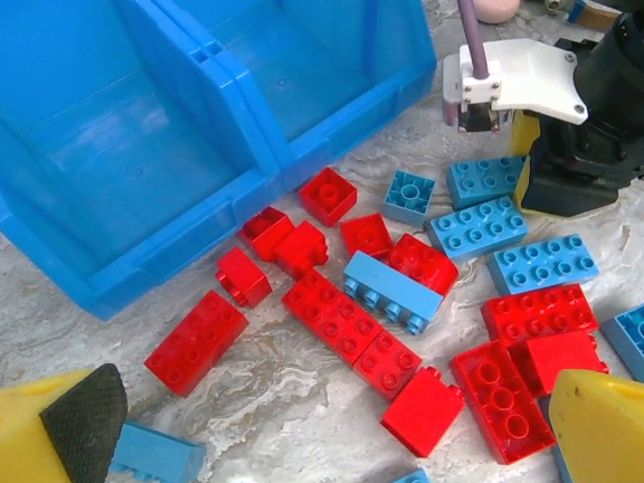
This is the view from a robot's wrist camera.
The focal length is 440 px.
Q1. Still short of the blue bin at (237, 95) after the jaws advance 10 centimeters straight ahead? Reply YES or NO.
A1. YES

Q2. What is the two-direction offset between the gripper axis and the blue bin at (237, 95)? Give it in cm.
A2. left: 5.8 centimeters and up: 3.0 centimeters

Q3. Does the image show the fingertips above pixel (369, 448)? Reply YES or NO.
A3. YES

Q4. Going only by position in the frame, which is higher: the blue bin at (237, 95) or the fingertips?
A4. the blue bin at (237, 95)

